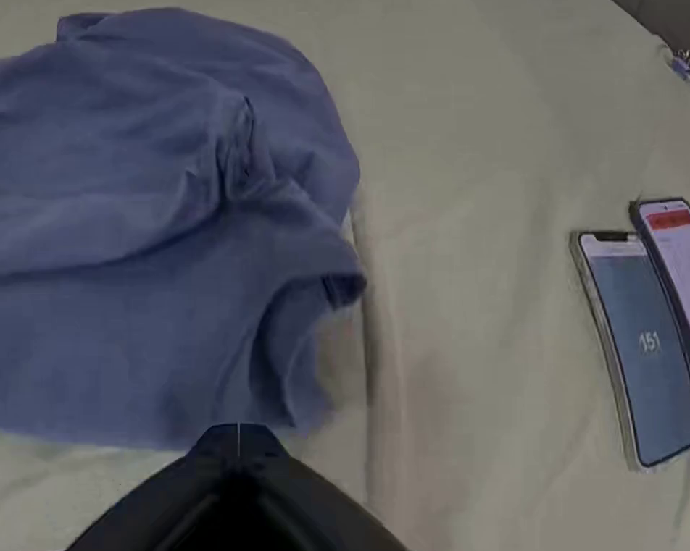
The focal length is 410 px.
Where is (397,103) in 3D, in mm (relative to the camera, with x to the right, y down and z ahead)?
(42, -121, 279)

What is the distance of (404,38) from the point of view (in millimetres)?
334

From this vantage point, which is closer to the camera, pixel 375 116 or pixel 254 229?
pixel 254 229

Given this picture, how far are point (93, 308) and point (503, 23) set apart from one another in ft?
1.535

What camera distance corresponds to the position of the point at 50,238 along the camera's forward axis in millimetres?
169

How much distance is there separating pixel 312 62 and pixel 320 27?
0.068 meters

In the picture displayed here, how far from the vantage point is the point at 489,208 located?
0.239 metres

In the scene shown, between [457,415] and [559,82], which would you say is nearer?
[457,415]

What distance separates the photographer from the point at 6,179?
0.621ft

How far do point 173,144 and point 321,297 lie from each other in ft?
0.421

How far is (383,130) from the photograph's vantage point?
0.261 m

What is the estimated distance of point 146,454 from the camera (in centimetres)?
14.6

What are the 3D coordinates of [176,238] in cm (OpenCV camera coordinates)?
(-8.2, -1.8, 18.9)

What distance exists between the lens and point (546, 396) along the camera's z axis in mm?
187

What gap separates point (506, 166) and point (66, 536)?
31.6 cm

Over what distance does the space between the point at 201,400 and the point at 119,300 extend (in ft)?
0.205

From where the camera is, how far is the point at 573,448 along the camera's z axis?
175 millimetres

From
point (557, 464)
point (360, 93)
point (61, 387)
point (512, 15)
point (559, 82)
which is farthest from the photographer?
point (512, 15)

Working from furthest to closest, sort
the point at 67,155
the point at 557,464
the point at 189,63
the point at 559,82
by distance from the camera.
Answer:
the point at 559,82, the point at 189,63, the point at 67,155, the point at 557,464

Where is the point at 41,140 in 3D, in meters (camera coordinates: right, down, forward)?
(-0.193, -0.089, 0.206)

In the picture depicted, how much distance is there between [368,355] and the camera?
7.26 inches

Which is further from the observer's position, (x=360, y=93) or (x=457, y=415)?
(x=360, y=93)

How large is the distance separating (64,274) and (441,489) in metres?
0.201
